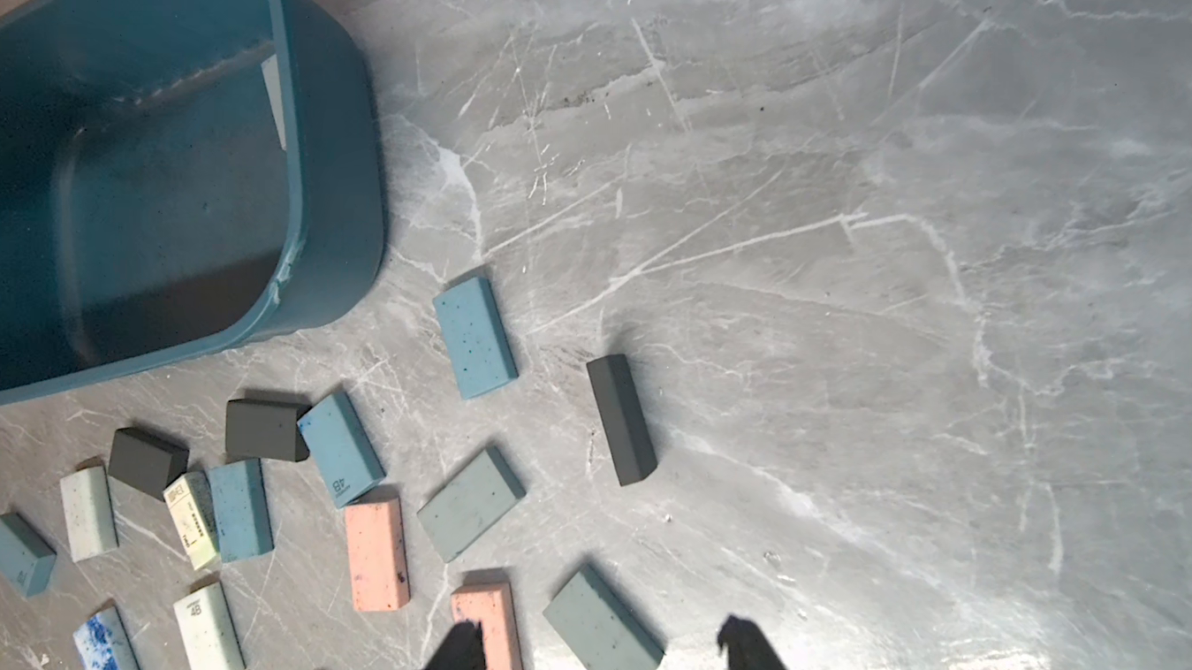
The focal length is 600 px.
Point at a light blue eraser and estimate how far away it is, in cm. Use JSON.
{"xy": [479, 353], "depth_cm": 25.5}
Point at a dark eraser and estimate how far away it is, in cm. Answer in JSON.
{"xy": [609, 370], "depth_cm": 22.2}
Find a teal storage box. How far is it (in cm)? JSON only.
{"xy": [143, 149], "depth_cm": 33.0}
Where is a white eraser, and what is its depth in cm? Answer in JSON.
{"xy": [202, 610], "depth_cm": 29.8}
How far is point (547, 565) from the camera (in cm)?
25.2
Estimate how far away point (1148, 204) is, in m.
0.191
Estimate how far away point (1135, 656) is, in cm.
18.8
